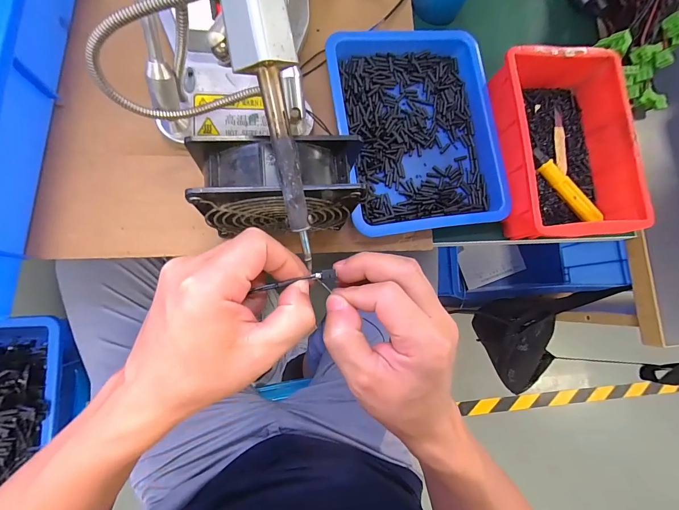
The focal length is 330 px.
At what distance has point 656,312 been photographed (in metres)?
0.38

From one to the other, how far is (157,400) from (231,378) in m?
0.04

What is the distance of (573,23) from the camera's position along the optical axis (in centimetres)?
42.0

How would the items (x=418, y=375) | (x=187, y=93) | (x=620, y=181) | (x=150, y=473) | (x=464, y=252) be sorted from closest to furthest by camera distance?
(x=418, y=375)
(x=187, y=93)
(x=620, y=181)
(x=150, y=473)
(x=464, y=252)

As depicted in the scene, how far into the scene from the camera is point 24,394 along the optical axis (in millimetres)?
436

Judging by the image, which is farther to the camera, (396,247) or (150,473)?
(150,473)

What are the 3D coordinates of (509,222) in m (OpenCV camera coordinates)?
(0.182, -0.035, 0.352)

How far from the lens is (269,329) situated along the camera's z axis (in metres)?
0.20

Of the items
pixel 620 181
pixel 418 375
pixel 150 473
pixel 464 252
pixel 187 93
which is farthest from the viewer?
pixel 464 252

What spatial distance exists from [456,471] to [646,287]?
0.34 m

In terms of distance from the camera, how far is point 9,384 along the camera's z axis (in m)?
0.42

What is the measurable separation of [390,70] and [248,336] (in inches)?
12.74

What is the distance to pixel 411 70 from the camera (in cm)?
36.7

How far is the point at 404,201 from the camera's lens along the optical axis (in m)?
0.35

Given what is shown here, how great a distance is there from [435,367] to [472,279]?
0.94 metres

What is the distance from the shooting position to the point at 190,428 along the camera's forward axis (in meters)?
0.45

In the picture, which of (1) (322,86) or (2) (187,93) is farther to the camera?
(1) (322,86)

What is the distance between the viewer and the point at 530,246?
3.507 feet

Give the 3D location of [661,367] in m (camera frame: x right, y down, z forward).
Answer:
(0.442, 0.154, 0.453)

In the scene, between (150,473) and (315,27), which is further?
(150,473)

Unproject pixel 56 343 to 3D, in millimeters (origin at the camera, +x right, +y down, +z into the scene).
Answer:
(-399, 124, 464)

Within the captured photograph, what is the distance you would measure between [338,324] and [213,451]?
0.34 meters

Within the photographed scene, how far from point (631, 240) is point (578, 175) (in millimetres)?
113
